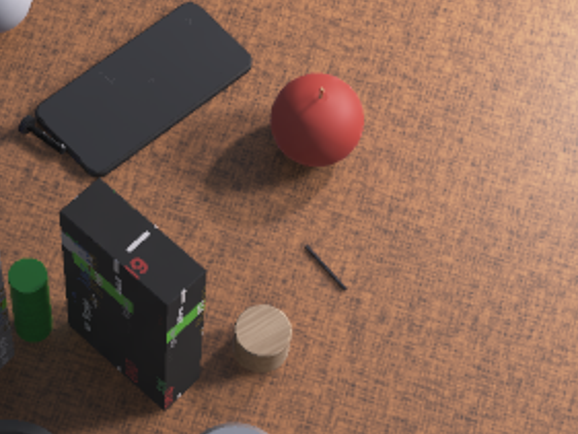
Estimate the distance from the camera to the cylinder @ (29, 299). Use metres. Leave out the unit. 1.19
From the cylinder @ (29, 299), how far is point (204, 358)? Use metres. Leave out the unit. 0.14
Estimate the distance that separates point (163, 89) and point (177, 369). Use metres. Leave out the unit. 0.25
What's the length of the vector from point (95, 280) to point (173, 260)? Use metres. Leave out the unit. 0.07
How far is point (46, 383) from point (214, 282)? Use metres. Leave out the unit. 0.14
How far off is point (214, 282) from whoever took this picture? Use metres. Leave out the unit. 1.28
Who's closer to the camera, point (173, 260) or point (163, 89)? point (173, 260)
